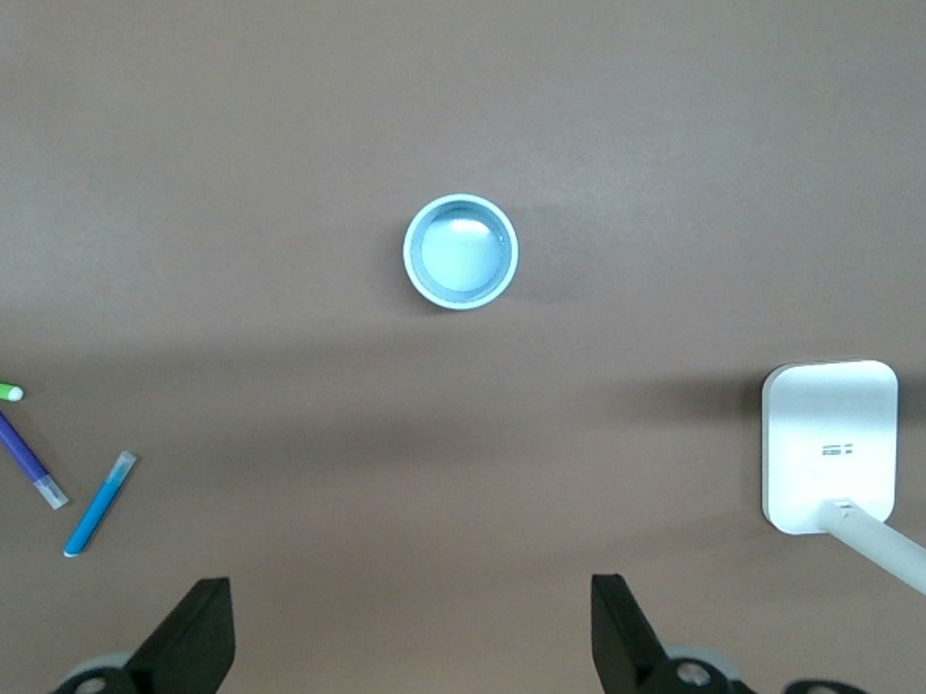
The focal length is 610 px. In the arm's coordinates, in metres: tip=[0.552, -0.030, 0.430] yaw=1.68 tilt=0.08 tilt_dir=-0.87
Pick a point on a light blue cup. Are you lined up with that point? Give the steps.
Light blue cup: at (460, 244)
Spot straight below the gripper: (466, 354)
Gap right in the picture: about -0.005 m
Gap up in the picture: about 0.104 m
Picture right, in the arm's axes = (cos(yaw), sin(yaw)) = (cos(1.68), sin(1.68)) = (-0.109, 0.994)
Picture up, in the arm's axes = (-sin(yaw), cos(yaw)) = (-0.994, -0.109)
Move = gap right * picture right + gap up * picture up = -0.005 * (-0.109, 0.994) + 0.104 * (-0.994, -0.109) = (-0.103, -0.016) m
Goal = tip + move = (0.552, -0.030) + (-0.103, -0.016) = (0.449, -0.046) m
Length of the move = sqrt((-0.103)^2 + (-0.016)^2) = 0.104 m
Lined up (within 0.02 m)? 0.104 >= 0.02, so no
